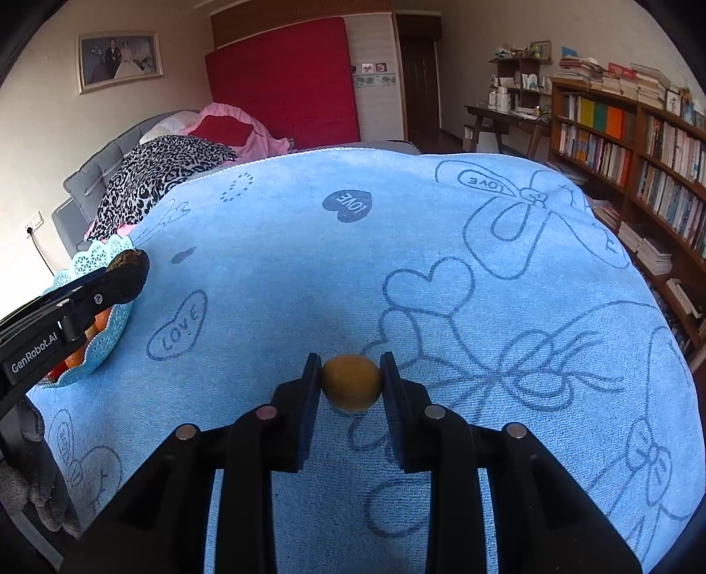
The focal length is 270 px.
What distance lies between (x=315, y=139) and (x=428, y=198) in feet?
10.559

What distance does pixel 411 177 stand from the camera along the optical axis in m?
0.358

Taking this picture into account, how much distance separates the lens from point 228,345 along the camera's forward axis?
0.627ft

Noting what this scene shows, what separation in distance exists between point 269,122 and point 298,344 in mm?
3507

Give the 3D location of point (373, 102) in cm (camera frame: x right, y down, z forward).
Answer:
(29.6, -240.1, 284.9)

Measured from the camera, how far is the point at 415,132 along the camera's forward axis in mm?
3932

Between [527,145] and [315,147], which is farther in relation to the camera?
[315,147]

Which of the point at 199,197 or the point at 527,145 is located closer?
the point at 199,197

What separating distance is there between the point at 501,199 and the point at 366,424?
287 mm

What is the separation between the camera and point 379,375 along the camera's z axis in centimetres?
11.0

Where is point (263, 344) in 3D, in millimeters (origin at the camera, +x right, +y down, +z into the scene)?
(-64, 39, 189)

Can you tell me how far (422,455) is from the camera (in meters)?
0.063

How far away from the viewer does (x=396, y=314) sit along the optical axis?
0.194 meters

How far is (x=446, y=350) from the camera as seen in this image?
166 mm

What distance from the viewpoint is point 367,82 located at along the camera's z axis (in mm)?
2706

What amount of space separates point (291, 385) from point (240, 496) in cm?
5.0

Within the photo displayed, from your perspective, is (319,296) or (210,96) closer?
(319,296)
